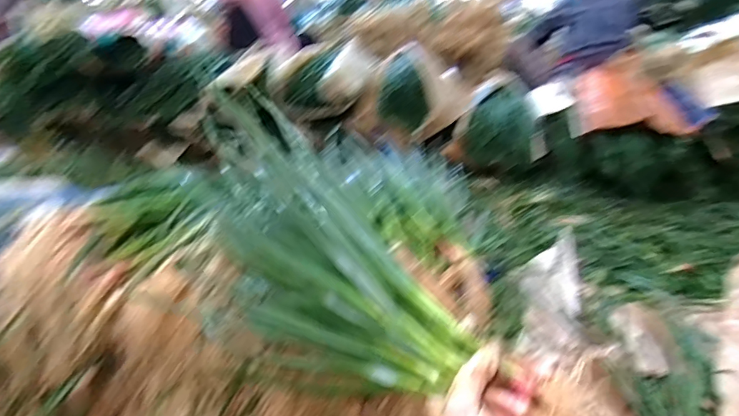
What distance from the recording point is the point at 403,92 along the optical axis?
2067mm

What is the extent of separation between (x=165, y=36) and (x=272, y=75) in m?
0.777

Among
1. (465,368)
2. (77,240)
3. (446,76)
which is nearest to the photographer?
(465,368)

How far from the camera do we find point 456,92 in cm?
211.6

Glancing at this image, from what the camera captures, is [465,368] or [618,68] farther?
[618,68]

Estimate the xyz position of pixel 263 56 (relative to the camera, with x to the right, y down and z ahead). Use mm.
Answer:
(-529, -763, 2358)

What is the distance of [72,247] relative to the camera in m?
0.726

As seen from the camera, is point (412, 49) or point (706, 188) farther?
point (412, 49)

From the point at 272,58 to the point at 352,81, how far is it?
524 mm

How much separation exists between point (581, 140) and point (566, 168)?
0.123 metres

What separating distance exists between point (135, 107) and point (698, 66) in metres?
2.651

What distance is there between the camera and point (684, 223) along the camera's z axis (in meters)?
1.581

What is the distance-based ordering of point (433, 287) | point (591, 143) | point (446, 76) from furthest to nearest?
point (446, 76)
point (591, 143)
point (433, 287)

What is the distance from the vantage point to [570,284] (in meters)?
0.874

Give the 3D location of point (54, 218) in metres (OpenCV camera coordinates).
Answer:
(-0.536, 0.019, 0.798)

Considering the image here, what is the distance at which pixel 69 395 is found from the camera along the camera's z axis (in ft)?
2.597

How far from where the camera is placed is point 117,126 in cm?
241.8

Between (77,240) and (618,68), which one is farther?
(618,68)

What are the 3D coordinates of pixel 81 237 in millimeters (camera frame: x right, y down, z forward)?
(-453, 46, 738)

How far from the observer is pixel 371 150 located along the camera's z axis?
1.026m

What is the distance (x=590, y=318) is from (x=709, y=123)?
1.272 meters

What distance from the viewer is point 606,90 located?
6.174 ft

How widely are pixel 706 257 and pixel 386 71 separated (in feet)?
4.566
